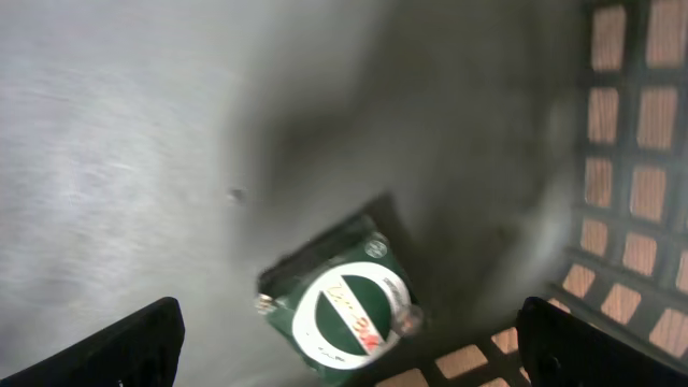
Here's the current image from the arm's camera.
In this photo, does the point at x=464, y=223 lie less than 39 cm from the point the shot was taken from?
yes
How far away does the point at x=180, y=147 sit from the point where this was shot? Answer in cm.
14.2 cm
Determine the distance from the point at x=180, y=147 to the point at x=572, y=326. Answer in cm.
14.3 cm
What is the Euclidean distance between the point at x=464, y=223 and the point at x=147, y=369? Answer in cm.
15.9 cm
